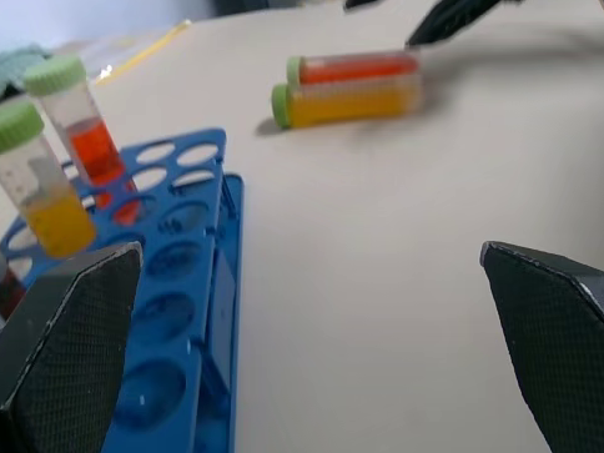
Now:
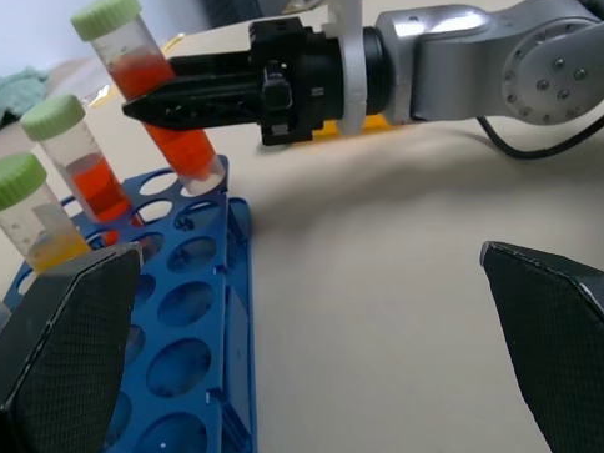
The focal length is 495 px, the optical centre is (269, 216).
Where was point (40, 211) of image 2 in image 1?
[36, 165]
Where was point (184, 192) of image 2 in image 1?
[179, 161]
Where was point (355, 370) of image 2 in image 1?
[337, 337]
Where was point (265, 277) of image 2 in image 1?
[254, 248]
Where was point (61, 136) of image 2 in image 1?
[62, 95]
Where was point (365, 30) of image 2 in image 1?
moved
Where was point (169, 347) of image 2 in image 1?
[154, 300]
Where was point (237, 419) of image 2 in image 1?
[217, 374]
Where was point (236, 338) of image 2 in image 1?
[221, 298]
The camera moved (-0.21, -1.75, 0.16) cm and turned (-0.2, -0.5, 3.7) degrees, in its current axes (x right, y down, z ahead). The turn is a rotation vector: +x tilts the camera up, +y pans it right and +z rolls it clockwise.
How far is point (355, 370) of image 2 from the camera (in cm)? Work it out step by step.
In image 1: (337, 337)
Lens distortion: small
Without the rotation = (337, 337) rotated by (0.2, 0.5, -3.7) degrees = (349, 331)
Parallax in y = 331 - 370 = -39 px
Pixels from centre = 331 - 216 = 115 px
Depth = (focal length * move down - pixels from centre * move ahead) / parallax = (495 * (-1.75) - 115 * 0.16) / (-39) = (-866.25 - 18.4) / (-39) = -884.65 / (-39) = 22.7 cm
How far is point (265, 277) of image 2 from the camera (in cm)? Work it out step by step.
In image 1: (254, 248)
Lens distortion: small
Without the rotation = (254, 248) rotated by (0.2, 0.5, -3.7) degrees = (260, 247)
Parallax in y = 247 - 277 = -30 px
Pixels from centre = 247 - 216 = 31 px
Depth = (focal length * move down - pixels from centre * move ahead) / parallax = (495 * (-1.75) - 31 * 0.16) / (-30) = (-866.25 - 4.96) / (-30) = -871.21 / (-30) = 29.0 cm
